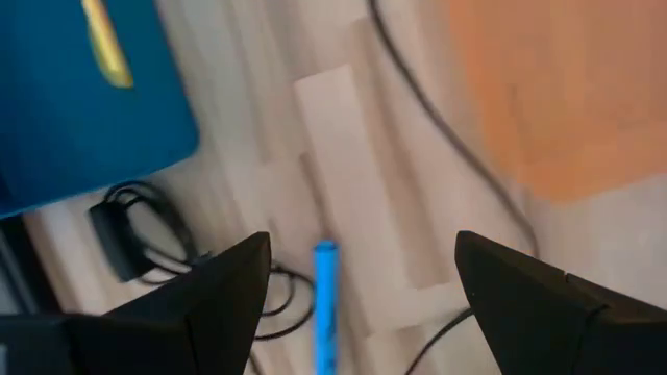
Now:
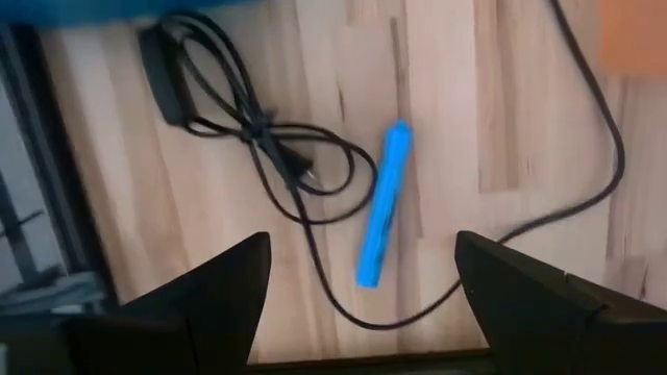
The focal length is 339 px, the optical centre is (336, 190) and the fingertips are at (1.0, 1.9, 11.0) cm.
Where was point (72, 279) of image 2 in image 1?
out of view
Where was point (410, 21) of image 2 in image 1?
[317, 150]
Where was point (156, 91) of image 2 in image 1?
[110, 256]
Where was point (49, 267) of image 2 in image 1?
out of view
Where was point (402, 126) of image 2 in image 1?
[326, 246]
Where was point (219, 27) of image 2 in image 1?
[157, 188]
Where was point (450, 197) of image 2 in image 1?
[388, 296]
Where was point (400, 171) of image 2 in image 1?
[333, 285]
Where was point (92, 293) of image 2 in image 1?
out of view
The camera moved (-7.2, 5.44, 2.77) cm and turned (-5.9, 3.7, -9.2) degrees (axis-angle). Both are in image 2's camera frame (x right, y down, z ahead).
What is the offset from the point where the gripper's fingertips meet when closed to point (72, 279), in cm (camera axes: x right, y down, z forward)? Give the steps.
Same point in image 1: out of view, so can't triangulate
Estimated depth ~ 24.7 cm
Right of the camera ~ -19.5 cm
Down from the camera ~ 6.6 cm
From the fingertips = (right, down, depth) - fingertips = (-19.5, 6.6, 24.7) - (1.0, 1.9, 11.0) = (-20.5, 4.7, 13.7) cm
Would closing now pinch that exact spot? no
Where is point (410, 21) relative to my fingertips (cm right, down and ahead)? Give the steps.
Same point in image 1: (317, 150)
Lens distortion: small
With the camera's turn undone = (317, 150) rotated by (5.9, -3.7, 9.2) degrees = (304, 109)
Parallax in x = 304 - 410 = -106 px
Pixels from centre = 304 - 336 = -32 px
Depth = (focal length * move right - pixels from centre * move ahead) / parallax = (339 * (-7.2) - (-32) * 2.77) / (-106) = (-2440.8 - (-88.64)) / (-106) = -2352.16 / (-106) = 22.2 cm
Right of the camera = (x - centre x) * depth / focal length = (410 - 336) * 22.2 / 339 = 4.8 cm
Down from the camera = (y - centre y) * depth / focal length = (21 - 190) * 22.2 / 339 = -11.1 cm
From the fingertips = (right, down, depth) - fingertips = (4.8, -11.1, 22.2) - (1.0, 1.9, 11.0) = (3.8, -13.0, 11.2) cm
Would closing now pinch that exact spot? no
